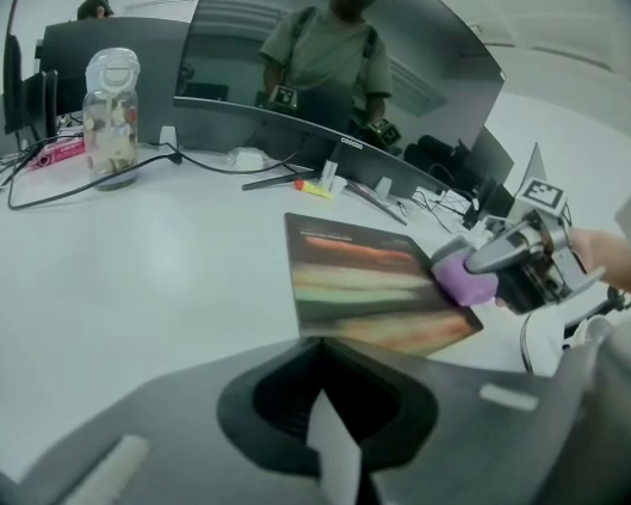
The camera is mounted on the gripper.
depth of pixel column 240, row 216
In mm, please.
204
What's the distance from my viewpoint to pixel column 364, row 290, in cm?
16.8
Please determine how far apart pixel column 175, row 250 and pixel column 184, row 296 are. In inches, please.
2.1
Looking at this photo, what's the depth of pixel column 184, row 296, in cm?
11.1
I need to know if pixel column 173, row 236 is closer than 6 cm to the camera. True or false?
false
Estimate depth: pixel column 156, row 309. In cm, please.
9.6
